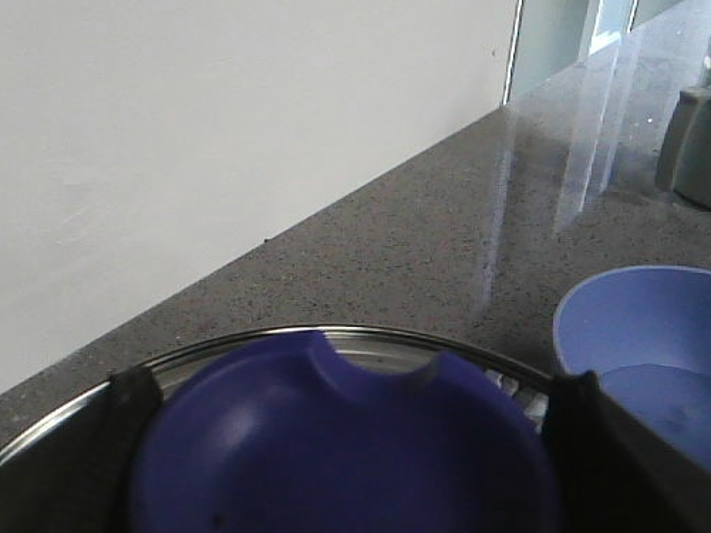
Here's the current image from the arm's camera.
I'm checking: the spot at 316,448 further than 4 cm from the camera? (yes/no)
yes
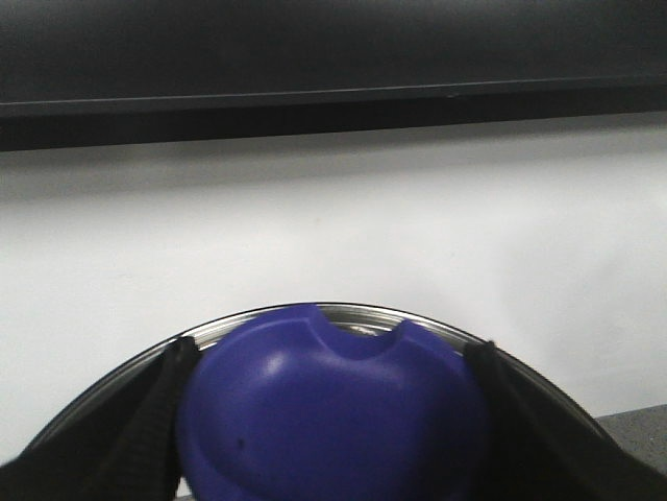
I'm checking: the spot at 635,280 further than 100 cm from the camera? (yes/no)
no
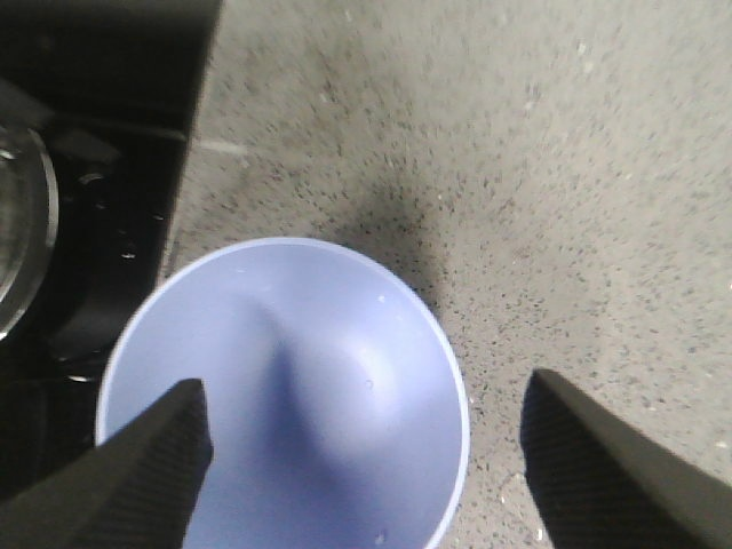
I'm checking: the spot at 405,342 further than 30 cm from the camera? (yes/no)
no
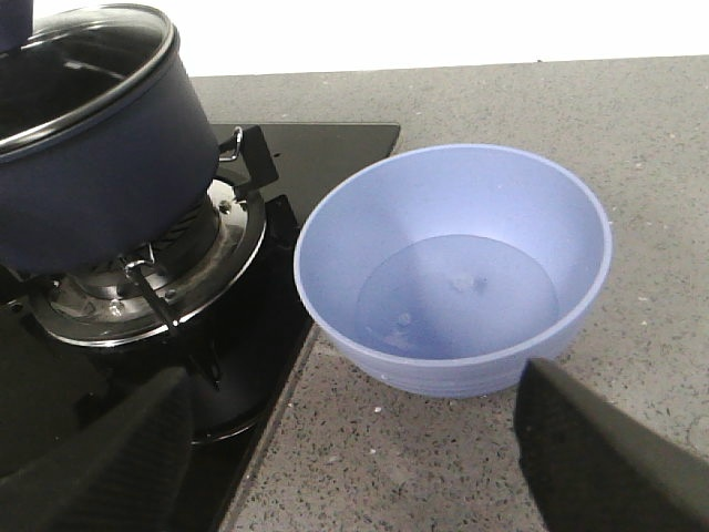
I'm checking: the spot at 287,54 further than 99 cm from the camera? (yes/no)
no
